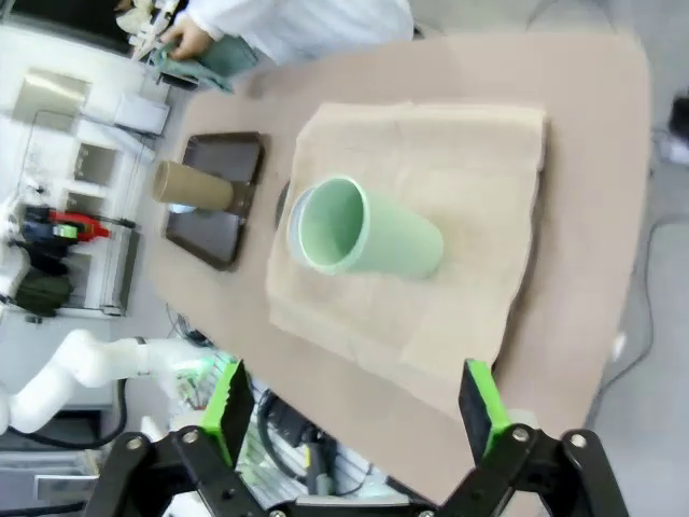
Let me know the depth of the green tumbler near x=366, y=231. Use centimeters.
Answer:
Estimated at 32.4 centimetres.
What's the distance to point x=473, y=319 from the camera position, in centimeters?
Answer:
Close to 40.6 centimetres.
From this vantage point, how far off is point x=295, y=98, in centimeters?
Answer:
Approximately 68.2 centimetres.
Find the distance between point x=100, y=224 and the camera. Use centimeters.
Answer:
Maybe 346.8 centimetres.
Farther one, point x=500, y=273 or point x=436, y=148?
Answer:
Point x=436, y=148.
Estimate the camera's range to point x=28, y=125. Use centimeters.
Answer:
268.8 centimetres, roughly.
